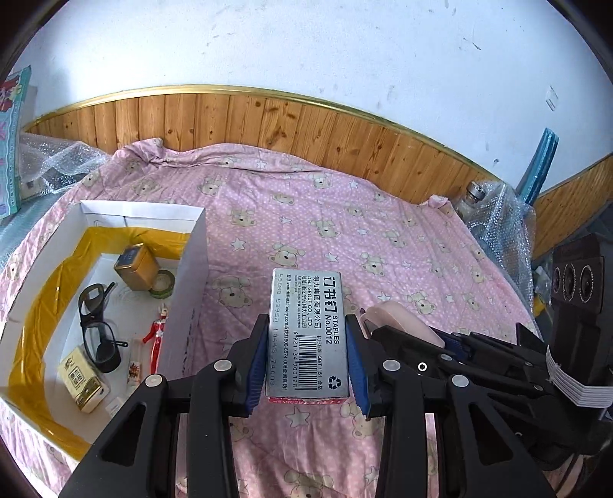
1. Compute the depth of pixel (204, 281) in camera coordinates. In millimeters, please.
Roughly 320 mm.
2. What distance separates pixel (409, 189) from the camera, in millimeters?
About 696 mm.
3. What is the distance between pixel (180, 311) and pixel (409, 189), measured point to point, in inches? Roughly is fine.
It's about 29 in.
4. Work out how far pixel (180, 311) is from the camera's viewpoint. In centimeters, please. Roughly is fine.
It's about 20 cm away.
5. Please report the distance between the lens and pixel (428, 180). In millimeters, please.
The depth is 669 mm.
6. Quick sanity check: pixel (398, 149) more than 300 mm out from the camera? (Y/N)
Y.
